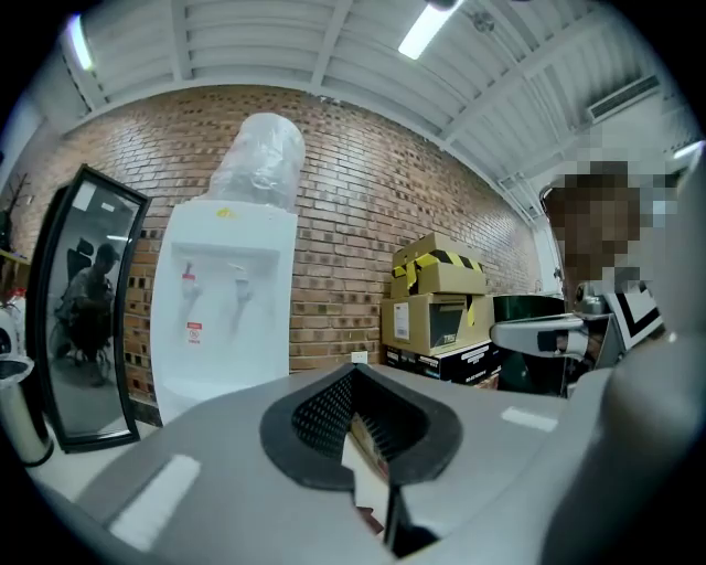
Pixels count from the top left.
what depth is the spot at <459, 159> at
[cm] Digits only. 164.1
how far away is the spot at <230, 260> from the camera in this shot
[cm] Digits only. 31.0
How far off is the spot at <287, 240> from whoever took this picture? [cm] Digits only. 33.4
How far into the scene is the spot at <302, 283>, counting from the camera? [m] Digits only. 0.740
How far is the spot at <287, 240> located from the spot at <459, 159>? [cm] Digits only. 250.3
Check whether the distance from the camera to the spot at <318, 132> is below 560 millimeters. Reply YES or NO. NO.
